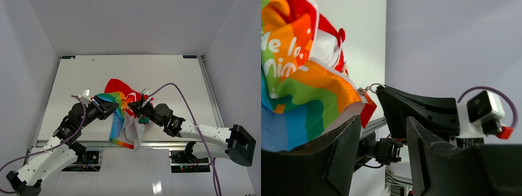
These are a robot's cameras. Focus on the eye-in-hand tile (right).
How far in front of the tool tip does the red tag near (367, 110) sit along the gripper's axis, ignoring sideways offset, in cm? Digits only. 4.8
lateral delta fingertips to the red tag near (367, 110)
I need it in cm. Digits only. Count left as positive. +2.3
